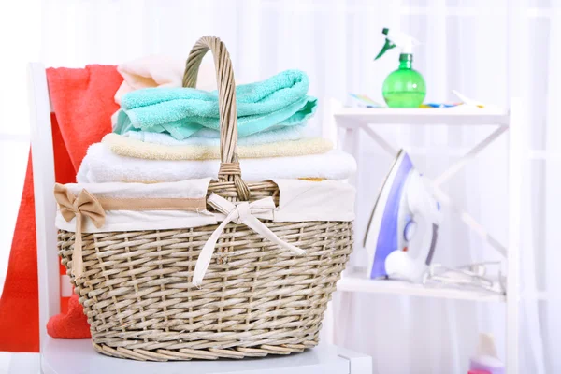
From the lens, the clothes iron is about 219 centimeters away.
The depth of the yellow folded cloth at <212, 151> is 139 centimeters.
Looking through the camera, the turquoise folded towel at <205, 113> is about 139 centimeters away.
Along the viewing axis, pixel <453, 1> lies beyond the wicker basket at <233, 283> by 112 centimeters.
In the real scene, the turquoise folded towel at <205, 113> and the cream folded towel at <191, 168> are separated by 8 centimeters, point to point.
